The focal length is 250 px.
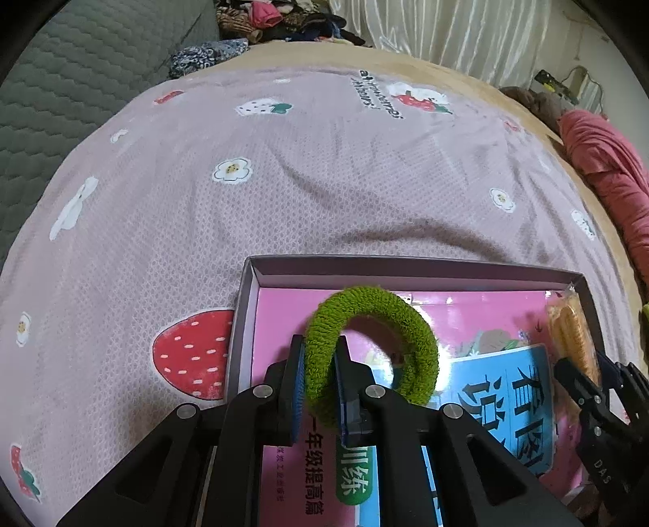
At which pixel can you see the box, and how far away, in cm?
[405,270], 14.4 cm

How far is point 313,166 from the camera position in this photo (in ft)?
0.660

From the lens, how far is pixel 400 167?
21.1 centimetres

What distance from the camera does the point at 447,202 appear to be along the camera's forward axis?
0.192 meters

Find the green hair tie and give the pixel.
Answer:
(370,350)

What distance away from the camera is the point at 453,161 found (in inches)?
9.08

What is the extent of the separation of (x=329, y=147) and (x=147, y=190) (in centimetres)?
18.1

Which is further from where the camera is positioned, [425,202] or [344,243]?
[425,202]

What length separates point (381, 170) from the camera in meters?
0.205

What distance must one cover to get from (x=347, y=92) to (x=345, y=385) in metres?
0.408

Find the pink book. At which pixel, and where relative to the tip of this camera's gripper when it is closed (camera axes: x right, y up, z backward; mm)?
(280, 321), offset (-23, 10, -11)

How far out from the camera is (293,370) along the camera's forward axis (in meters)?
0.084

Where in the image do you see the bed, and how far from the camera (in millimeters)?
[284,162], 202 millimeters

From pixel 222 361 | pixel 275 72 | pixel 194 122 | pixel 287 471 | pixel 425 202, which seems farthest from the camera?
pixel 275 72

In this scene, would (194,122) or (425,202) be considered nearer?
(425,202)

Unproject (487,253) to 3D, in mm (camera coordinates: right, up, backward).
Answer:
(137, 20, -172)

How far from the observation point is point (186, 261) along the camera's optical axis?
0.156 m

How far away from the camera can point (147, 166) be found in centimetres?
20.3

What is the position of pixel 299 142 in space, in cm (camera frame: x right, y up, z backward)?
(-2.1, 13.4, -22.1)

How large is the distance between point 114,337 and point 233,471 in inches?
5.83

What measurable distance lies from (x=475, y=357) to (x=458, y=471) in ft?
0.397
